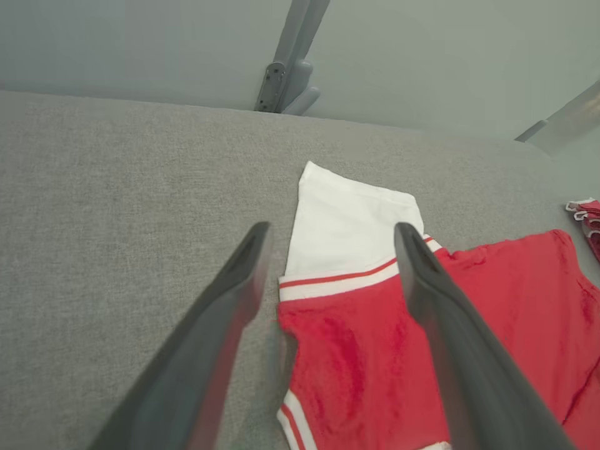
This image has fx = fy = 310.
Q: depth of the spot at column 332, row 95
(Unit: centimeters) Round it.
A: 70 centimeters
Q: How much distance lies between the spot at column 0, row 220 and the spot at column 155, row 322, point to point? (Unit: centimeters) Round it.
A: 11 centimeters
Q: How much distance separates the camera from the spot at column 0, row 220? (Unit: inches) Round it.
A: 8 inches
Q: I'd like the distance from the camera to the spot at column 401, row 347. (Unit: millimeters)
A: 229 millimeters
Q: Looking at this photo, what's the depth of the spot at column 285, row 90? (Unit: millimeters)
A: 650 millimeters
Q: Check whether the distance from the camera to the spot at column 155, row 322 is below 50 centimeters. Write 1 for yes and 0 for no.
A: 1
